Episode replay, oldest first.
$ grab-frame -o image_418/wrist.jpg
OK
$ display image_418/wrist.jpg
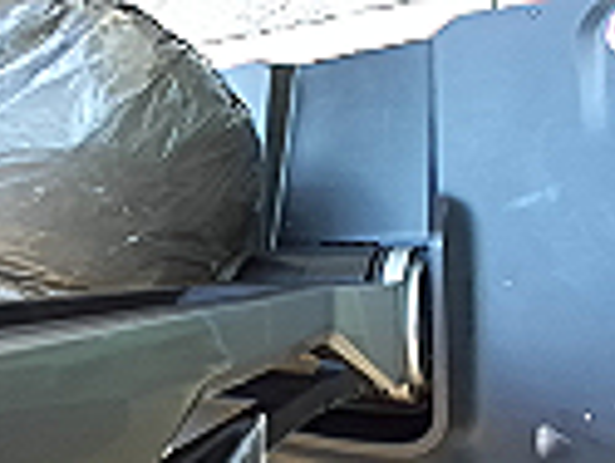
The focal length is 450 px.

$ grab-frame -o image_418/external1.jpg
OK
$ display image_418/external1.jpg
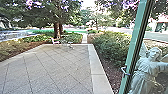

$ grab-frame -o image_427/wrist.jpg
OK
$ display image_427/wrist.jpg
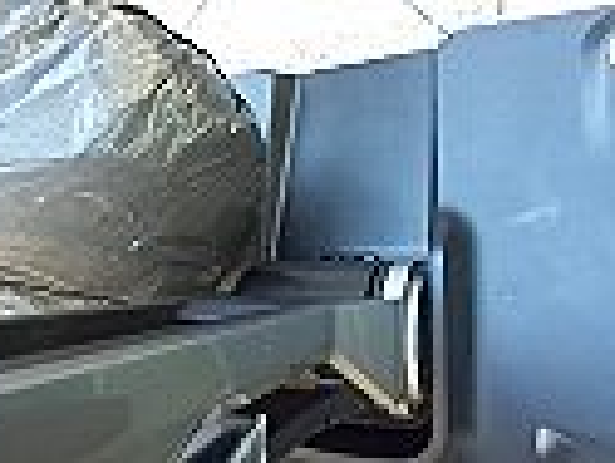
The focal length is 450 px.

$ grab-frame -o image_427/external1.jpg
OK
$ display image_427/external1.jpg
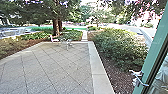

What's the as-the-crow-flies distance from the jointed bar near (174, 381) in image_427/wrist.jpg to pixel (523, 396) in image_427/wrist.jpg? 31.2 cm
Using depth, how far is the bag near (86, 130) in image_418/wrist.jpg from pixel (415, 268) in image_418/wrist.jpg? 24.2 cm
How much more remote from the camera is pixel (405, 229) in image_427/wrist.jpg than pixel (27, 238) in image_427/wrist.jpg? 18.6 cm
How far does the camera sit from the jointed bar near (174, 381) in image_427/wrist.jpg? 15.3 cm
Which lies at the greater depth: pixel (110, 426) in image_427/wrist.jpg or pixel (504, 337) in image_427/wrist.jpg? pixel (504, 337) in image_427/wrist.jpg
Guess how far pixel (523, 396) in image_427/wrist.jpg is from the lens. 35.5 cm
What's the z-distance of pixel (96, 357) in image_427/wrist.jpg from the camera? 14.1 cm
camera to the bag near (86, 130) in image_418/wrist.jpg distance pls 27.4 cm
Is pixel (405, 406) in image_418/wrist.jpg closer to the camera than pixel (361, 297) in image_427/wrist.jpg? no
